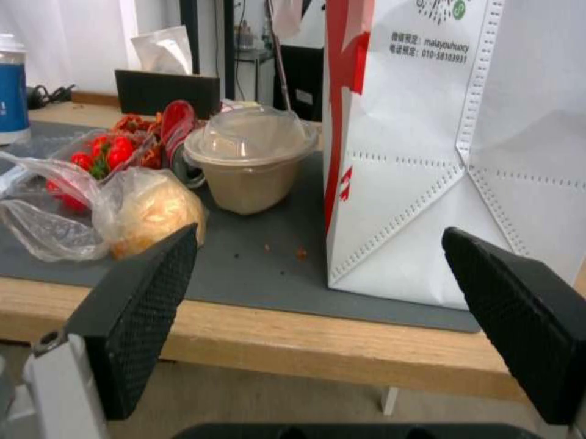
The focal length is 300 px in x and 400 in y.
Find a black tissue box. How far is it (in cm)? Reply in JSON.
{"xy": [168, 91], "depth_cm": 71.6}
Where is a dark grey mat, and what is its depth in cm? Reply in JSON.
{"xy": [263, 275], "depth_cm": 28.8}
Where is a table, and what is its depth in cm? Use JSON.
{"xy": [342, 353], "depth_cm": 22.7}
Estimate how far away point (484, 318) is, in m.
0.10
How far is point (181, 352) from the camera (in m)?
0.23
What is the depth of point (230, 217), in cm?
36.5
